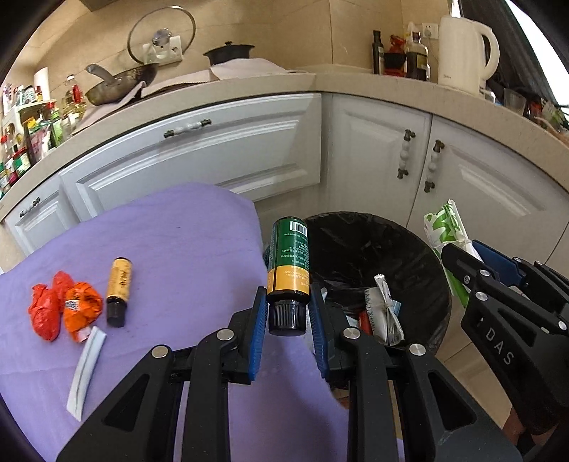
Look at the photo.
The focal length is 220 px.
Operator: Report the depth value at the black-lined trash bin located at <373, 245>. A rough figure will do. Tell me briefly.
Robot: Estimated at 37cm.
Operator: Report the depth value at the small amber bottle located at <119, 284>. A rough figure will do. Tell me briefly.
Robot: Estimated at 15cm.
Operator: Report the depth value at the purple table located at <178, 249>. A rough figure will do. Tell me briefly.
Robot: Estimated at 21cm.
Operator: Report the depth value at point <220, 86>. A rough figure will do. Tell me briefly.
Robot: Estimated at 43cm.
